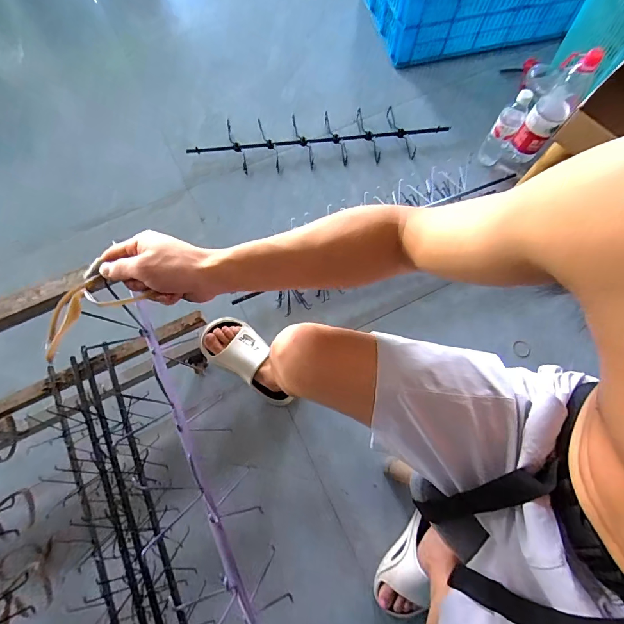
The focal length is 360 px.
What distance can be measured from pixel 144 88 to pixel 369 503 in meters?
1.25

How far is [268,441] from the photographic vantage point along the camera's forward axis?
0.80m

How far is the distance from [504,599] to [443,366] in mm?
271

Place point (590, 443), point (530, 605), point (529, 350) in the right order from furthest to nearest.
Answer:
1. point (529, 350)
2. point (530, 605)
3. point (590, 443)

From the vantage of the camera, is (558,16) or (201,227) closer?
(201,227)

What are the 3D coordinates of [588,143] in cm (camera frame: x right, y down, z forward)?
(56.3, -34.2, 74.1)

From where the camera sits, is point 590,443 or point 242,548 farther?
point 242,548

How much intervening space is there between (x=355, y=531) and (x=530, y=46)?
4.904 ft

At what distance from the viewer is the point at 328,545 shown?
28.92 inches

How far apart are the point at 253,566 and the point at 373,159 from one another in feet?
3.27

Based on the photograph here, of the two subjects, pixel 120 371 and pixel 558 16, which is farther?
pixel 558 16

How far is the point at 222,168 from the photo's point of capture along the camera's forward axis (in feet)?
3.19

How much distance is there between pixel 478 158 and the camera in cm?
102.1

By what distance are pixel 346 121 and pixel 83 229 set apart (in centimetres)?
78.5

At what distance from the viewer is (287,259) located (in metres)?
0.37

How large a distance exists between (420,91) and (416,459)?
3.463 feet

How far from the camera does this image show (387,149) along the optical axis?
1.00 meters

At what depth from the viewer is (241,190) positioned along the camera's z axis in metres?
0.98

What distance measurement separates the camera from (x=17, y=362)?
0.82 m

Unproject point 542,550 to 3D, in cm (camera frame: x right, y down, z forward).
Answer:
(23.6, 24.3, 37.1)

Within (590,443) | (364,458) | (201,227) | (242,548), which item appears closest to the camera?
(590,443)

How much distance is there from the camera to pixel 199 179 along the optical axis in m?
0.96

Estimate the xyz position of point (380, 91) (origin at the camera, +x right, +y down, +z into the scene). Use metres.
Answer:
(0.204, -0.650, 1.075)
